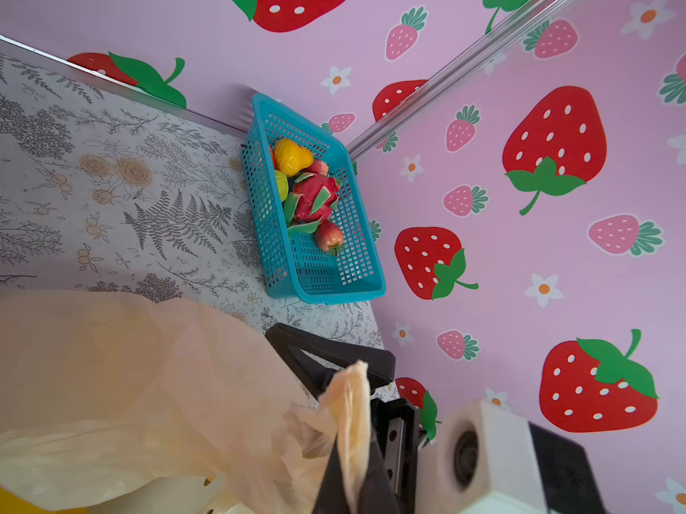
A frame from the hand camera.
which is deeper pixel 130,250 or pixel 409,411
Pixel 130,250.
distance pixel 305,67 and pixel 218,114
18.3 centimeters.
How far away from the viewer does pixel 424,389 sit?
71.7 centimeters.
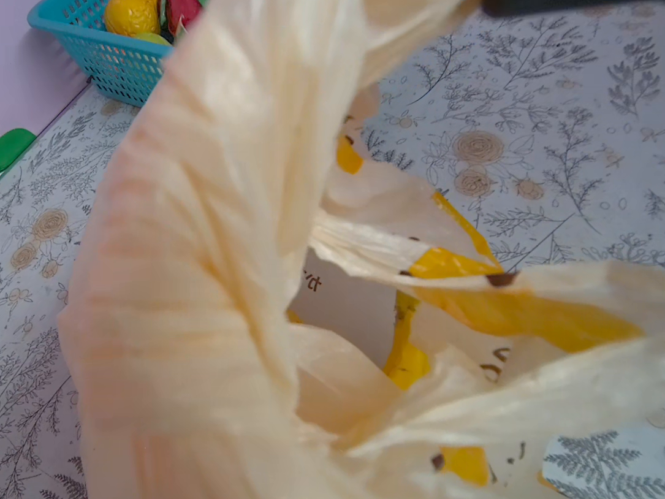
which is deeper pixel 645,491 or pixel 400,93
Pixel 400,93.
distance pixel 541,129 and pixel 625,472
26.1 centimeters.
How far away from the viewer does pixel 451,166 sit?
40.4 centimeters.
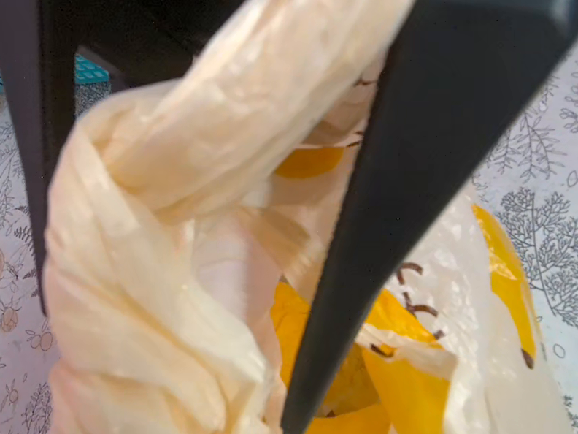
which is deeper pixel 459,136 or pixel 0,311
Pixel 0,311.
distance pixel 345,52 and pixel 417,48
1.0 centimeters.
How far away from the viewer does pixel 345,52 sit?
6.5 centimeters.
